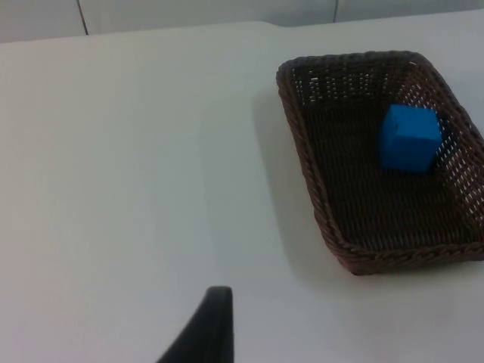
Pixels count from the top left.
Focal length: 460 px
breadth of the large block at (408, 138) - 6.8cm
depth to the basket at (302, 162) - 45.6cm
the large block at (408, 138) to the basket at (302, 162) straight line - 12.0cm
